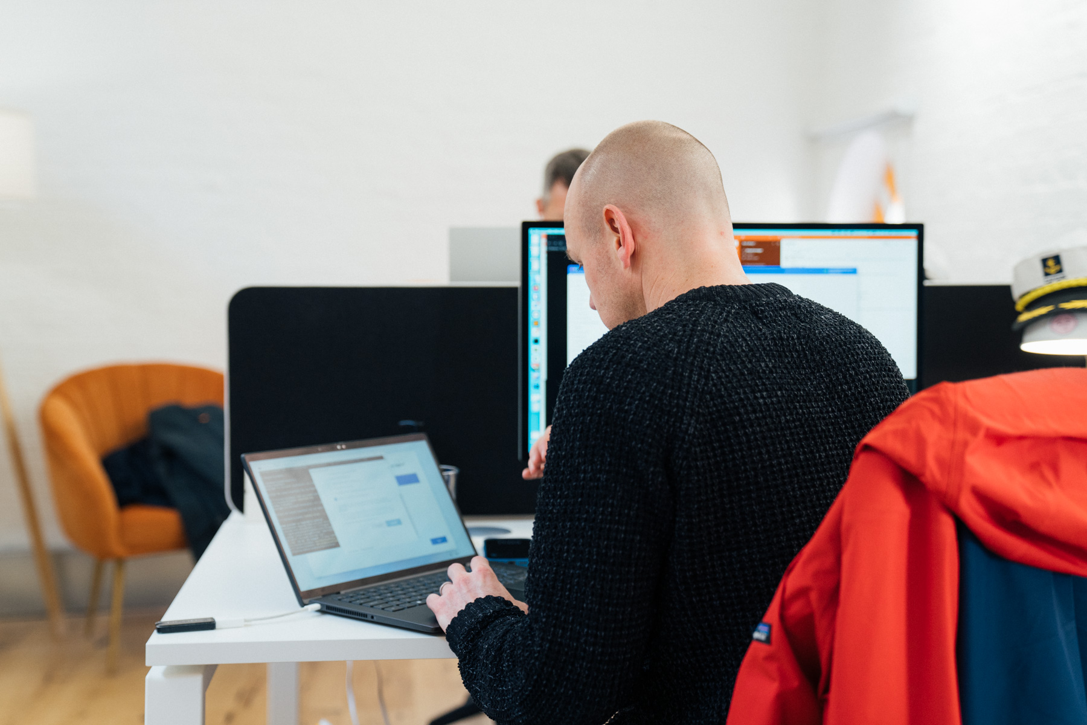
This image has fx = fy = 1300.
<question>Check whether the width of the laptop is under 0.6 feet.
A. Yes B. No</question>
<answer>B</answer>
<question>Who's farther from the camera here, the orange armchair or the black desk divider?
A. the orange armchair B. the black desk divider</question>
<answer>A</answer>
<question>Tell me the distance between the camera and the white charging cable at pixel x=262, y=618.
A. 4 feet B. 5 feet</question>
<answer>B</answer>
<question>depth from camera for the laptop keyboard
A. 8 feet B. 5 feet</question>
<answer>B</answer>
